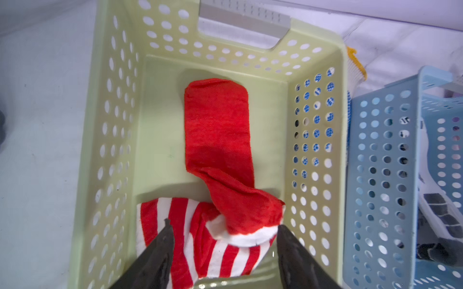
Are your fingers closer to the green basket near (145, 68) or the blue basket near (381, 264)?
A) the blue basket
B) the green basket
Answer:
B
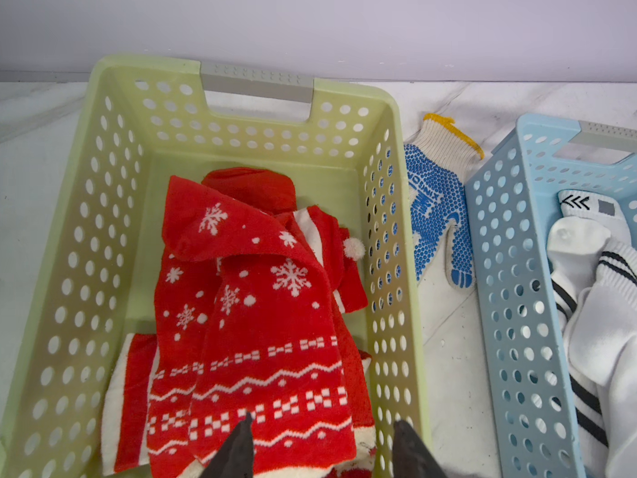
Are your fingers closer to the white sock near (583, 204) or the green basket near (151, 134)?
A) the white sock
B) the green basket
Answer:
B
